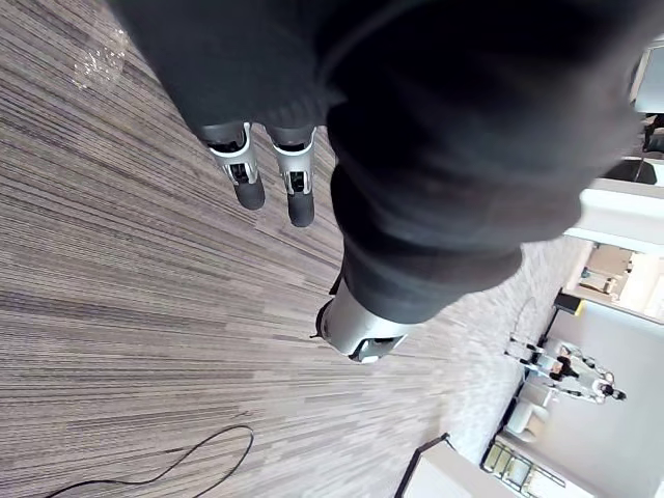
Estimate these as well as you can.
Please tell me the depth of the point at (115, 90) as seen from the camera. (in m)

0.502 m

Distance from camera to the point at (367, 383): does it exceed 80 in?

no

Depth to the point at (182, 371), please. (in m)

0.781 m

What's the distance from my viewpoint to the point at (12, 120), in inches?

17.0 in

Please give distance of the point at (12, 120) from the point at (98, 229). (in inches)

7.4 in

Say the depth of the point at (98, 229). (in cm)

55.1 cm

